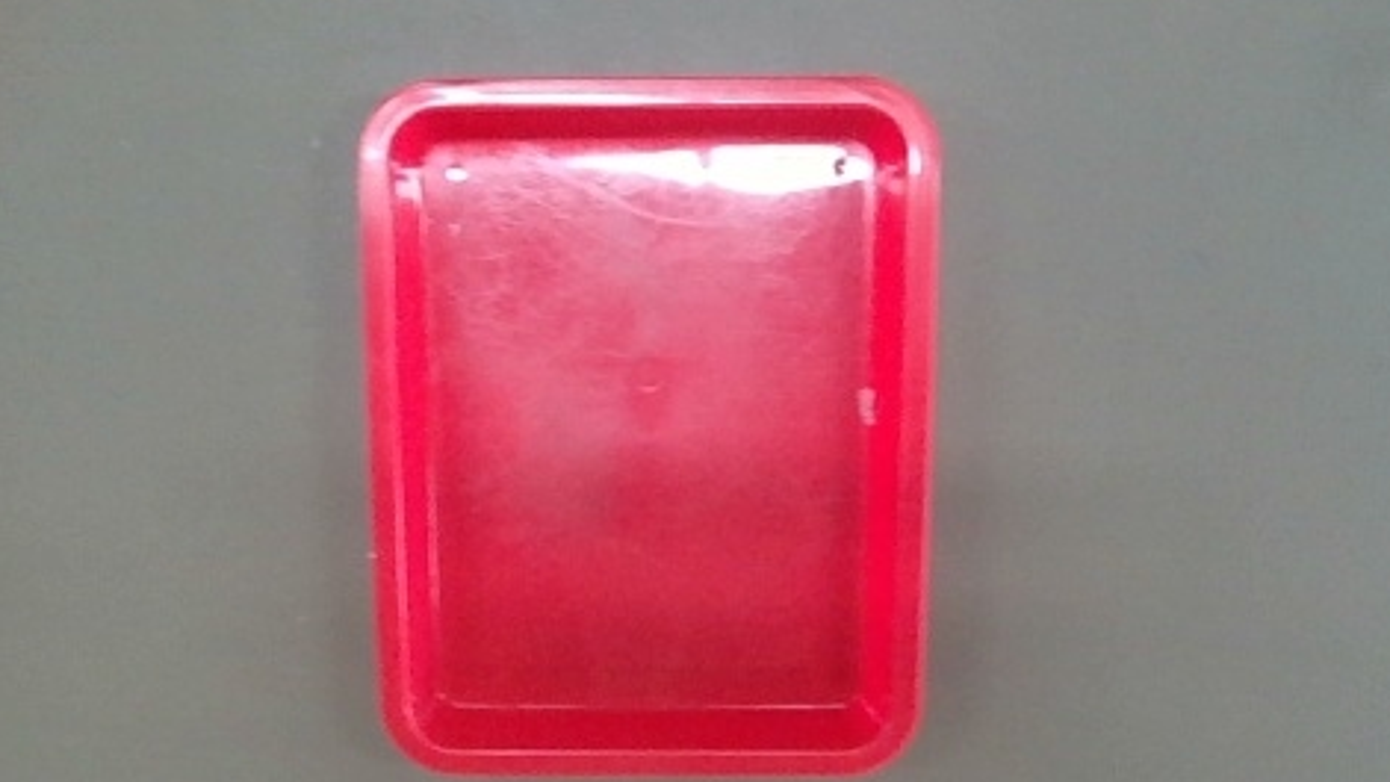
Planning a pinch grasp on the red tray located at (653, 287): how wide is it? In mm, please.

Probably around 261mm.

